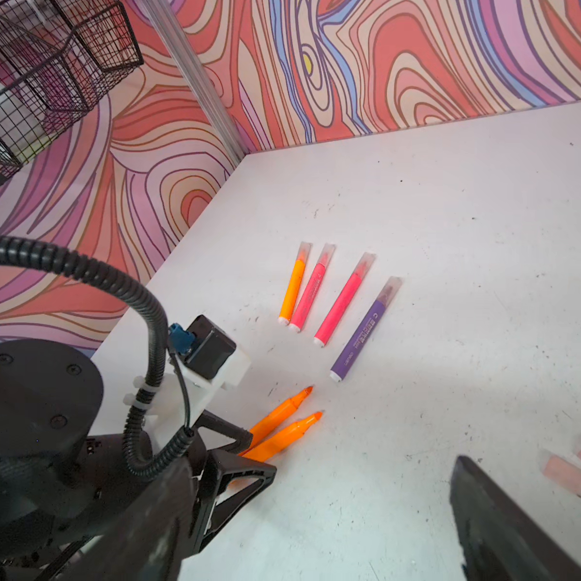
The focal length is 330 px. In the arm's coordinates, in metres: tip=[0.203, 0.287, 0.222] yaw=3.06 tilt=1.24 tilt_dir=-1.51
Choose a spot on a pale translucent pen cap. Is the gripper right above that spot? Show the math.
Pale translucent pen cap: pixel (329, 247)
Where the gripper would land: (426, 562)
Gap right in the picture ≈ -0.066 m
Gap up in the picture ≈ 0.345 m
Picture right, in the arm's axes = (cos(yaw), sin(yaw)) = (cos(3.06), sin(3.06)) = (-0.997, 0.082)
Picture up, in the arm's axes = (-sin(yaw), cos(yaw)) = (-0.082, -0.997)
Move = gap right × picture right + gap up × picture up = -0.066 × (-0.997, 0.082) + 0.345 × (-0.082, -0.997) = (0.038, -0.349) m
New position = tip + move = (0.203, 0.287) + (0.038, -0.349) = (0.241, -0.062) m
Length of the move = √(0.038² + (-0.349)²) = 0.351 m
Lined up (within 0.02 m)? 0.351 ≥ 0.02, so no
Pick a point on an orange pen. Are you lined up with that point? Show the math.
Orange pen: pixel (294, 430)
Where the gripper would land: (426, 562)
Gap right in the picture ≈ -0.110 m
Gap up in the picture ≈ 0.100 m
Picture right, in the arm's axes = (cos(yaw), sin(yaw)) = (cos(3.06), sin(3.06)) = (-0.997, 0.082)
Picture up, in the arm's axes = (-sin(yaw), cos(yaw)) = (-0.082, -0.997)
Move = gap right × picture right + gap up × picture up = -0.110 × (-0.997, 0.082) + 0.100 × (-0.082, -0.997) = (0.101, -0.109) m
New position = tip + move = (0.203, 0.287) + (0.101, -0.109) = (0.304, 0.178) m
Length of the move = √(0.101² + (-0.109)²) = 0.149 m
Lined up (within 0.02 m)? 0.149 ≥ 0.02, so no
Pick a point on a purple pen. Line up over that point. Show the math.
Purple pen: pixel (352, 349)
Where the gripper would land: (426, 562)
Gap right in the picture ≈ -0.043 m
Gap up in the picture ≈ 0.174 m
Picture right, in the arm's axes = (cos(yaw), sin(yaw)) = (cos(3.06), sin(3.06)) = (-0.997, 0.082)
Picture up, in the arm's axes = (-sin(yaw), cos(yaw)) = (-0.082, -0.997)
Move = gap right × picture right + gap up × picture up = -0.043 × (-0.997, 0.082) + 0.174 × (-0.082, -0.997) = (0.029, -0.177) m
New position = tip + move = (0.203, 0.287) + (0.029, -0.177) = (0.232, 0.110) m
Length of the move = √(0.029² + (-0.177)²) = 0.179 m
Lined up before moving (within 0.02 m)? 0.179 ≥ 0.02, so no
